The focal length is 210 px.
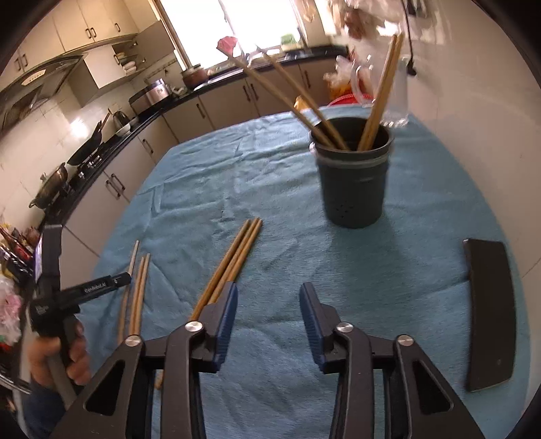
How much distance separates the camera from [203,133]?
1459 millimetres

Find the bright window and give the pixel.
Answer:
(236, 24)

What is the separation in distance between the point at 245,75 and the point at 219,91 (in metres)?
0.220

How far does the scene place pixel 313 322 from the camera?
8.3 centimetres

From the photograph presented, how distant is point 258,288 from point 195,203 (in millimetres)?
200

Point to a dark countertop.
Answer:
(112, 148)

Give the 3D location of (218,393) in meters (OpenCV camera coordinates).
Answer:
(-0.045, 0.149, 0.147)

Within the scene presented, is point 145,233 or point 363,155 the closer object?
point 363,155

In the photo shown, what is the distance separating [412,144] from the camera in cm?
27.6

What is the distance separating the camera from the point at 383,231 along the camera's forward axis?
8.05 inches

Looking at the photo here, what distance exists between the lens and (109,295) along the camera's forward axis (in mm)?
264

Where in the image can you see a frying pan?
[86,148]

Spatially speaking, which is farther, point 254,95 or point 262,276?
point 254,95

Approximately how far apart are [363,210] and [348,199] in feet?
0.075

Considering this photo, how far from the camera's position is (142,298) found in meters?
0.239

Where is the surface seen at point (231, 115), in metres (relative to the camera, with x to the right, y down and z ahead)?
(-0.254, -0.863, 1.324)

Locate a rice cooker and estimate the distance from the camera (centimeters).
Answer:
(152,96), 115.8 centimeters

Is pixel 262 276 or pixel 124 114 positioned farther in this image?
pixel 124 114

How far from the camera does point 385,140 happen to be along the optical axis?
6.26 inches

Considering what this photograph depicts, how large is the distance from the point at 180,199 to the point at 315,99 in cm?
126.5

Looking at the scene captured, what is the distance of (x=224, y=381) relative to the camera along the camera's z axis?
0.154 meters
